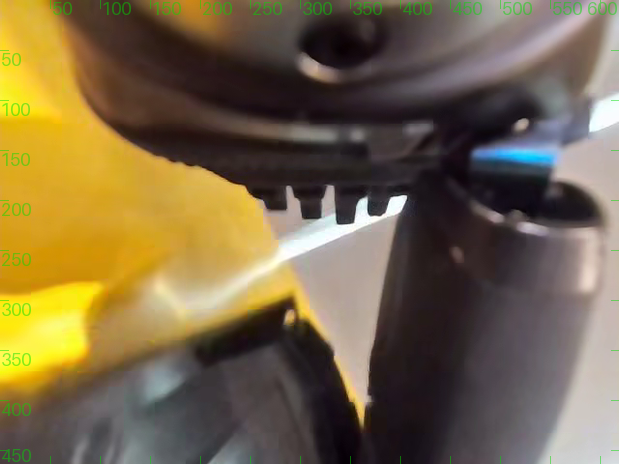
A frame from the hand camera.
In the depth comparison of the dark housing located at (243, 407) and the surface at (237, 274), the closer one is the dark housing located at (243, 407).
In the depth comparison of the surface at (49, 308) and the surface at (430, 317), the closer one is the surface at (430, 317).
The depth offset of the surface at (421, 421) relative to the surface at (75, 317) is -4.0 cm.
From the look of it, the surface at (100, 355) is 10.0 cm from the camera.
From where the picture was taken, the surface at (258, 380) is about 11.4 cm away.
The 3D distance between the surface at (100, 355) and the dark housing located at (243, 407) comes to 5.3 cm.
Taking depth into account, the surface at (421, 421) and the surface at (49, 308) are 11.8 cm apart.
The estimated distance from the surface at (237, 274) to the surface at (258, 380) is 11.5 cm.
